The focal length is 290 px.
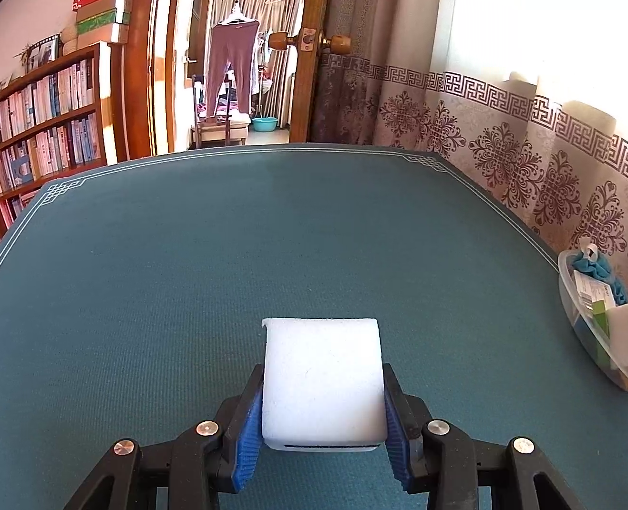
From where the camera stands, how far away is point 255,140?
3352 mm

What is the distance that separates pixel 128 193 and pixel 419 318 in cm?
35.6

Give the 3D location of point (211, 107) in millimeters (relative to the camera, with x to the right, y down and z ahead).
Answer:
(-910, -1338, 2284)

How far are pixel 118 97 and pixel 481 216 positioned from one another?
1.38 m

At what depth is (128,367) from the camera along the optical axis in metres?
0.14

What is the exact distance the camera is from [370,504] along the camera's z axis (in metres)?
0.10

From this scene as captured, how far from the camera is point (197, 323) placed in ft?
0.59

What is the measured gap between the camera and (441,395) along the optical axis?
15.3 cm

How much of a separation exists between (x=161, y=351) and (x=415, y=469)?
158mm

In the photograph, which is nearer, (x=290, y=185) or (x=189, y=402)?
(x=189, y=402)

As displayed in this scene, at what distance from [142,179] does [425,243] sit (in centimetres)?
36.6

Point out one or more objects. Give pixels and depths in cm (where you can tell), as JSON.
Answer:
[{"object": "white sponge block", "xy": [322, 382], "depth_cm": 9.5}, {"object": "open wooden door", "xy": [305, 79], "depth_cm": 55.3}, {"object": "bookshelf", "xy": [13, 161]}, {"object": "teal table", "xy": [227, 270], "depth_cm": 22.2}]

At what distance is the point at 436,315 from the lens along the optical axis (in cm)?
20.8

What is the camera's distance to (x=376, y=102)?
811 mm

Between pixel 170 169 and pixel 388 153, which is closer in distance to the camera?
pixel 170 169

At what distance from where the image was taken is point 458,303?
0.22 metres

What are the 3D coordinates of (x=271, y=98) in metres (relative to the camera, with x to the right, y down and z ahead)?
(-0.624, -2.291, 3.826)

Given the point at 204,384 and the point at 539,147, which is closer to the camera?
the point at 204,384
